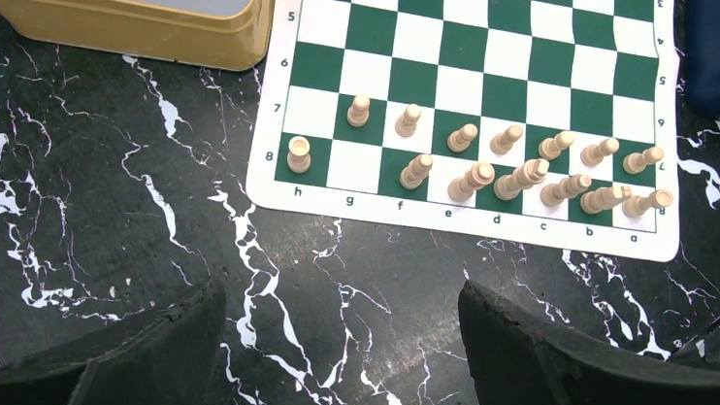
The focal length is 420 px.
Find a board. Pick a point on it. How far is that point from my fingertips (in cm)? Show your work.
Where the fingertips would meet: pixel (340, 287), depth ≈ 14.9 cm
Board: pixel (550, 67), depth ≈ 33.6 cm
Ahead = object depth - fingertip depth = 33.6 - 14.9 = 18.7 cm
Right of the fingertips ≈ 16.6 cm
Down from the fingertips ≈ -15.5 cm
Straight-line distance = √(ahead² + right² + down²) = √(18.7² + 16.6² + (-15.5)²) = 29.4 cm
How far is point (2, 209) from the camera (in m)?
0.276
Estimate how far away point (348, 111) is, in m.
0.305
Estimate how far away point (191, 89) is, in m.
0.302
